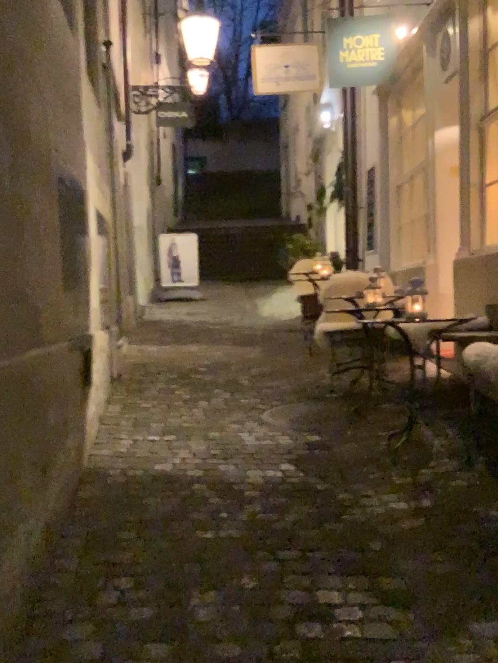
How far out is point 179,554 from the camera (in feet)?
9.49

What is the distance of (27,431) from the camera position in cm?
246

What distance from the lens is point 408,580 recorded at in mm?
2721

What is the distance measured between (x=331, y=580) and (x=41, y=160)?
1916 mm

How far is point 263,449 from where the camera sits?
4.32 m

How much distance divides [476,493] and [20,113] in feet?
8.16

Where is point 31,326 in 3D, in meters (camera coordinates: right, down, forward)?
(-0.75, -0.02, 2.67)

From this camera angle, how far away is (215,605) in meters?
2.50

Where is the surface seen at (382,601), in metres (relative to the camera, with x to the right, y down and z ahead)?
(0.44, 0.90, 2.56)

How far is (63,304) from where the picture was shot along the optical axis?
3433 millimetres

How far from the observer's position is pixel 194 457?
13.6ft

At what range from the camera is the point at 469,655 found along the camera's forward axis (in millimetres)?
2228

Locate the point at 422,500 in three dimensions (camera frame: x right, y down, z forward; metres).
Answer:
(0.78, 0.76, 3.48)

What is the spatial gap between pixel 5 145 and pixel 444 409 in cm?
330

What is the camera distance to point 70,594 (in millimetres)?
2531
